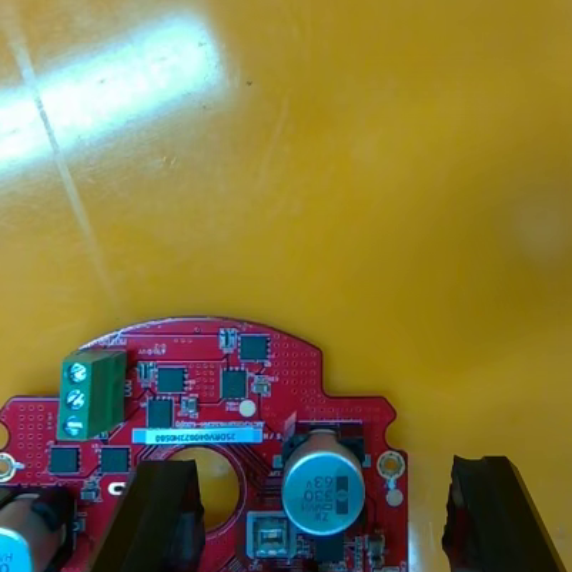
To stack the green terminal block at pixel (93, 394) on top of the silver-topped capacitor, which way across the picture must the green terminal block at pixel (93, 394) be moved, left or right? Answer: Right
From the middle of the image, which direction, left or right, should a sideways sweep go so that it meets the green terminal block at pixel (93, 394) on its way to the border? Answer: Left
